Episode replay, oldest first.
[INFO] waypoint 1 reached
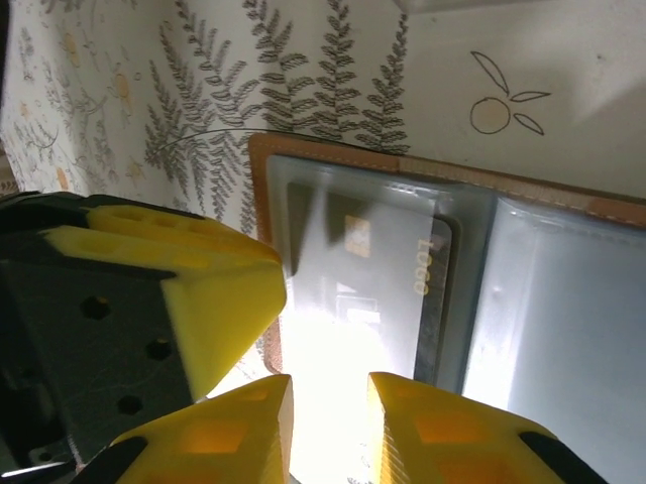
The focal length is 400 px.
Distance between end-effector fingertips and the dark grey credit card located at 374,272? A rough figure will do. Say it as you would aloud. Thirty-three millimetres
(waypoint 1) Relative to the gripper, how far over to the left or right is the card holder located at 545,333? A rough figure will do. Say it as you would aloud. Right: forty-five millimetres
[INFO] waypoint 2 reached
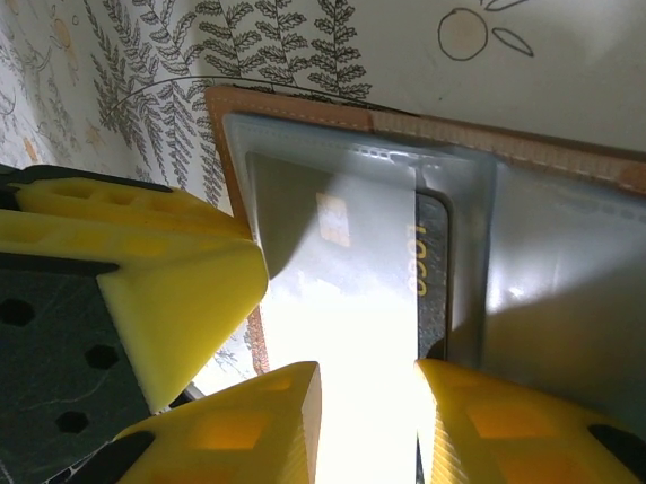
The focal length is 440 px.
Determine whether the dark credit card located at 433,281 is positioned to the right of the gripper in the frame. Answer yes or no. Yes
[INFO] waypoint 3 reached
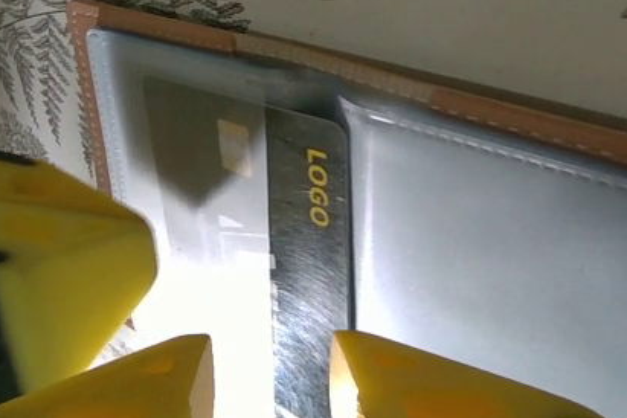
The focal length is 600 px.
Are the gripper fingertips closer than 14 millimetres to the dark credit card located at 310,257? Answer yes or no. No
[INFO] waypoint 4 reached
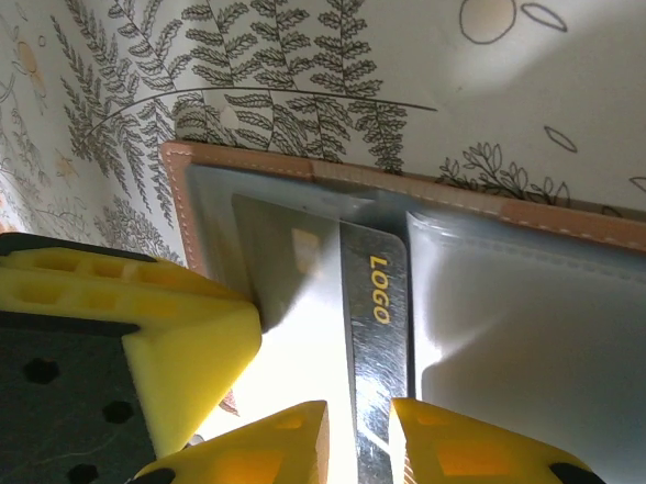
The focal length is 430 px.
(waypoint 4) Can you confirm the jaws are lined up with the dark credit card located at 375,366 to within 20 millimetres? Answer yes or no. Yes
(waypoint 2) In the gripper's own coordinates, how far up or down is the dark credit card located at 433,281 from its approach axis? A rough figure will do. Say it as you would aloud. Up: twenty-one millimetres
